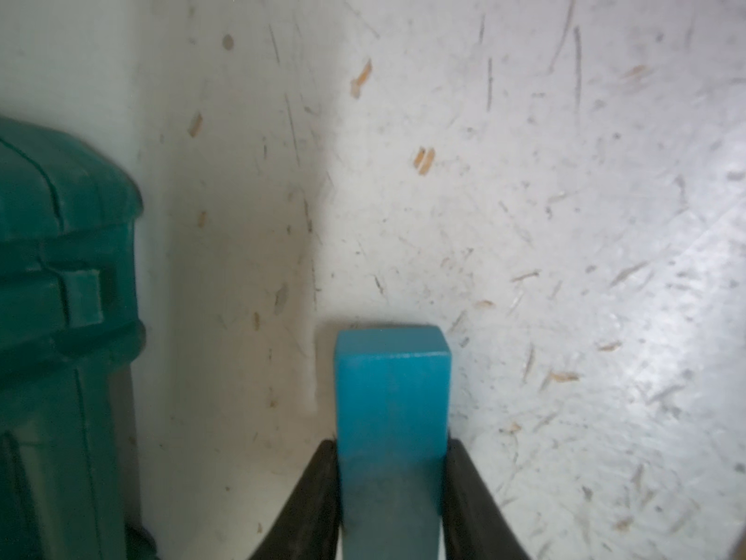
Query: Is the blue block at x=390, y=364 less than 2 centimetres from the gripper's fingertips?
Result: no
